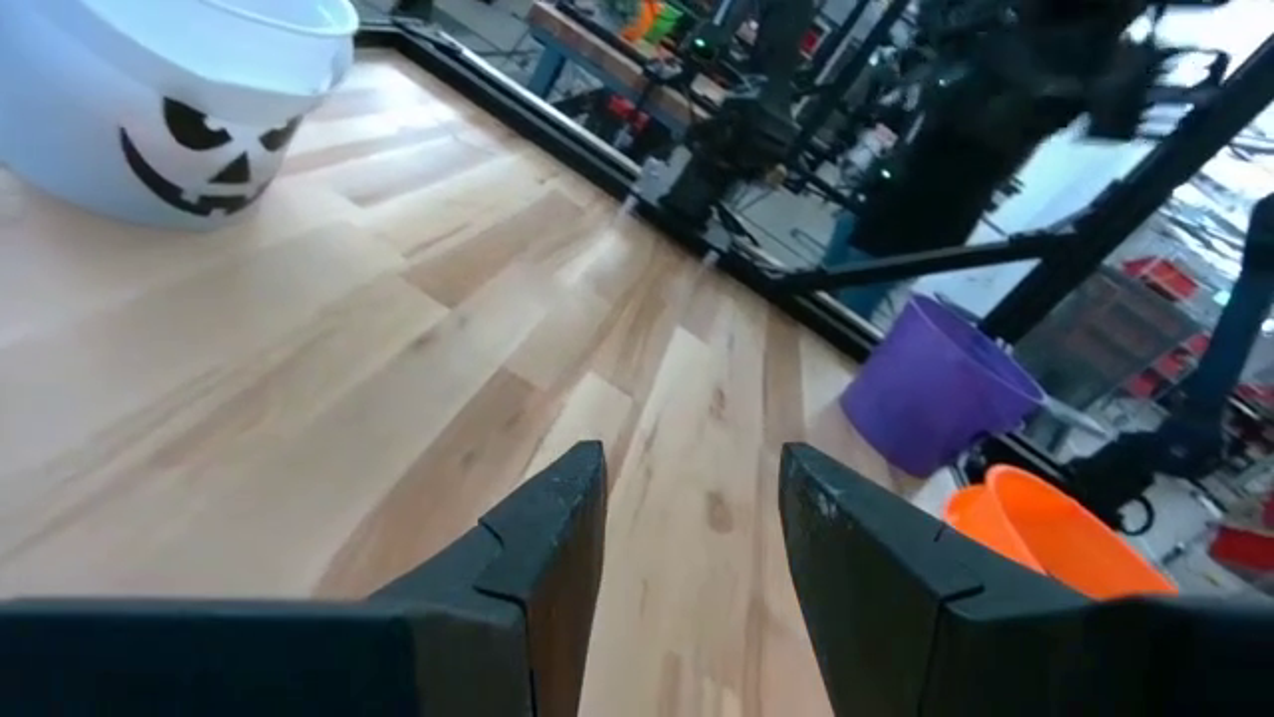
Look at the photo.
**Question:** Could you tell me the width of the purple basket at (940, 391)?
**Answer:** 11.2 cm

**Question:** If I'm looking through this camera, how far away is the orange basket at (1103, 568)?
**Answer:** 35.4 cm

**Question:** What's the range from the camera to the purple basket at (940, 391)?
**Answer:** 53.4 cm

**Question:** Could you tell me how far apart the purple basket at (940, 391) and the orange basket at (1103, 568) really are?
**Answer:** 20.2 cm

